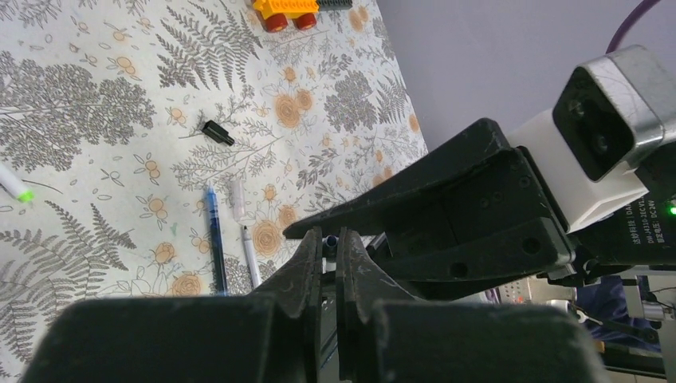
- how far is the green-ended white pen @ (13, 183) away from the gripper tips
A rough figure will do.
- Roughly 24 cm
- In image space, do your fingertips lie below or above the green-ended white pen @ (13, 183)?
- Below
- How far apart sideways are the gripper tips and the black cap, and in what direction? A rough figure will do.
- Left: 13 cm
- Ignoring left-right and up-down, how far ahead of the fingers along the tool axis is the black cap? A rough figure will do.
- Roughly 20 cm
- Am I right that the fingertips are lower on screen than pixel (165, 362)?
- No
